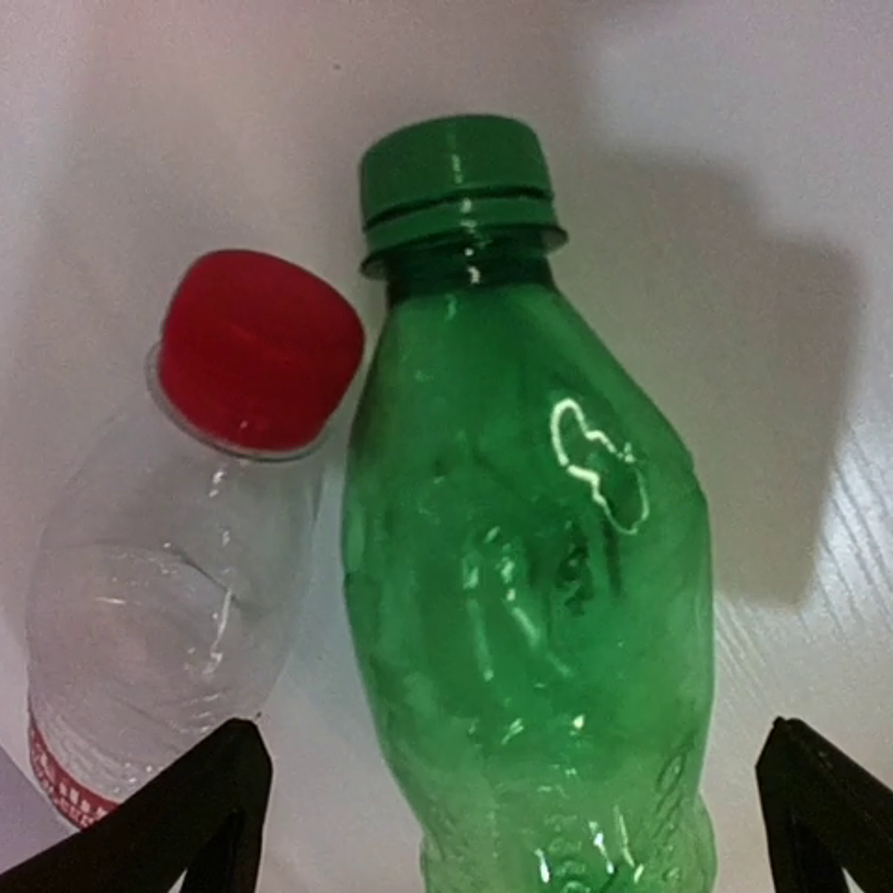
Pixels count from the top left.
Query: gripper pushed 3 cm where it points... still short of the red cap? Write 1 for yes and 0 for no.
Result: 0
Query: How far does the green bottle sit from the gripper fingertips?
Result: 4.0 cm
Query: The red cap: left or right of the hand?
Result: left
